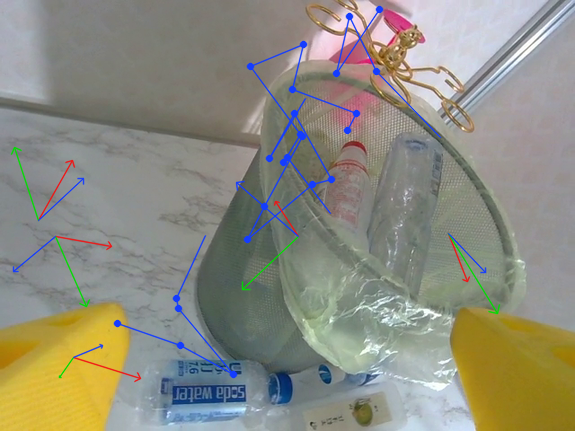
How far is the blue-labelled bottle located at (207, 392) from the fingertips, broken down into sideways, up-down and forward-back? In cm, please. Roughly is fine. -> left by 8 cm, down by 25 cm and forward by 14 cm
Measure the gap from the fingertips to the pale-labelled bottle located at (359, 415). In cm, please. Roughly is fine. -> ~38 cm
